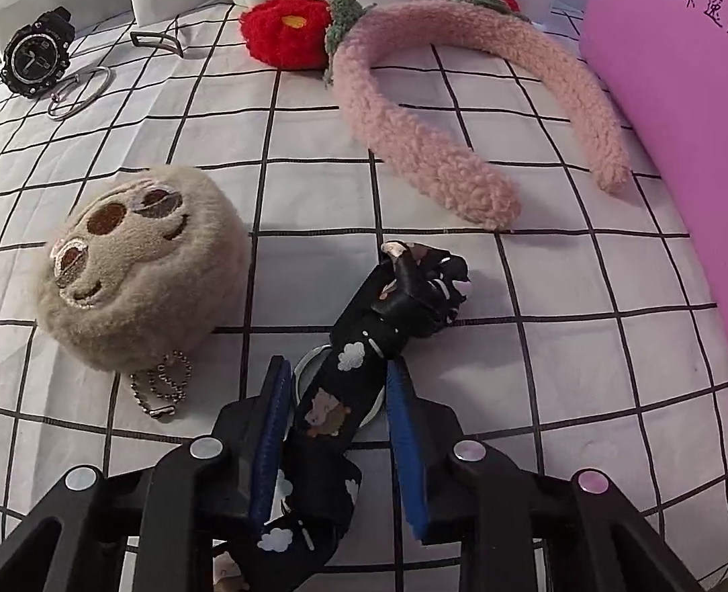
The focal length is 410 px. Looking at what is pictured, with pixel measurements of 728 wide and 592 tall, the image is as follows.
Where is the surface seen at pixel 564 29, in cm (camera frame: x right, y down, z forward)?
(17.1, -21.7, 26.2)

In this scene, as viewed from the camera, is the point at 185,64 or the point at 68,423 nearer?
the point at 68,423

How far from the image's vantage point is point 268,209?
0.161 meters

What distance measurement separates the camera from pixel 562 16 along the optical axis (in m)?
0.271

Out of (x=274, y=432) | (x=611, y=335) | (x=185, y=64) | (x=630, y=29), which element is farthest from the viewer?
(x=185, y=64)

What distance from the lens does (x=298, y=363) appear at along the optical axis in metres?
0.133

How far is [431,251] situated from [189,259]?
0.241ft

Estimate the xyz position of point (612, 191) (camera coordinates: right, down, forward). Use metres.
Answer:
(0.124, -0.050, 0.174)

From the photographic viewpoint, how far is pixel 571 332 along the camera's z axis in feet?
0.463

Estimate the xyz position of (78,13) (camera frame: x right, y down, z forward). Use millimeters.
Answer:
(-268, -268, 253)

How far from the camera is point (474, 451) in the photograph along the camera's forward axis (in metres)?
0.078

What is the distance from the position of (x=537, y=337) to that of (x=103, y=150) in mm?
222

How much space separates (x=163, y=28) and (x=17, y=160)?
15.4 centimetres

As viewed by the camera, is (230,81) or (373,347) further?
(230,81)

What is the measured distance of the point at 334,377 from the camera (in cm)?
12.0

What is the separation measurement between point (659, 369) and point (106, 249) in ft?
0.657

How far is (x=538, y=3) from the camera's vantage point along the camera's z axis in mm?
238

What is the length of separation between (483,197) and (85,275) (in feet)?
0.443

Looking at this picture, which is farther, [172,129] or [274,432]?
[172,129]

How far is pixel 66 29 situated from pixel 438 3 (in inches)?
10.31

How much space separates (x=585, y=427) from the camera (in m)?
0.124

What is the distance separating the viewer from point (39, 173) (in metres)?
0.171

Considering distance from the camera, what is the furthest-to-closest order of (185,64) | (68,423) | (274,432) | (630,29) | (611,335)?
1. (185,64)
2. (630,29)
3. (611,335)
4. (68,423)
5. (274,432)
